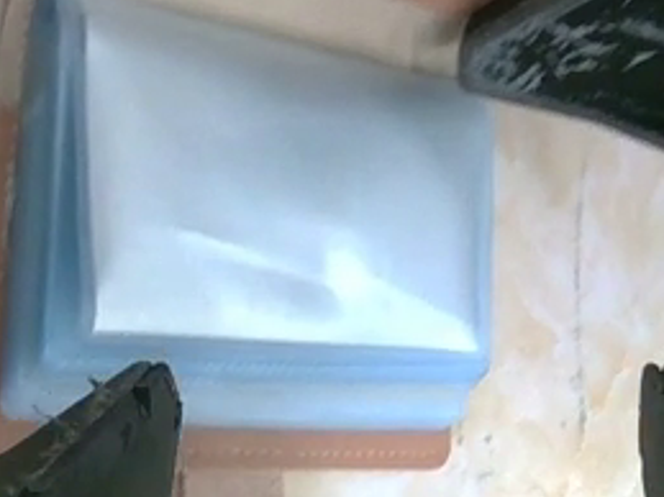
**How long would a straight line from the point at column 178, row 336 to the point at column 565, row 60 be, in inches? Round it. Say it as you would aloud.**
three inches

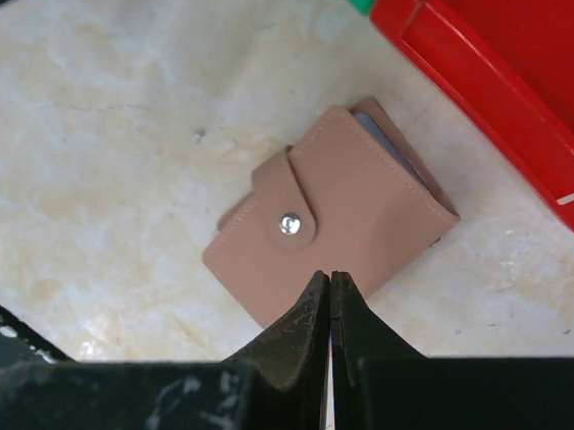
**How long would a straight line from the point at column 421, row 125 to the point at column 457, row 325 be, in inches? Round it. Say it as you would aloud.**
four inches

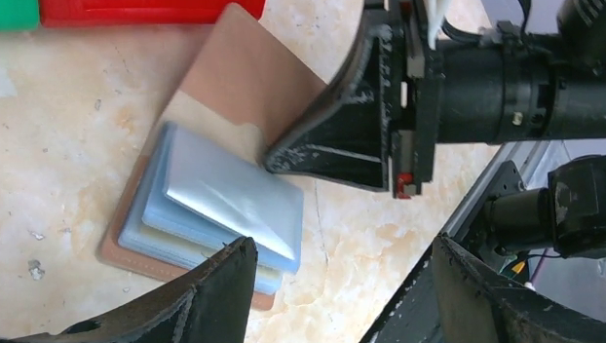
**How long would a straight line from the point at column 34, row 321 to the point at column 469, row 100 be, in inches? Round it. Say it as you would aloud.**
nine inches

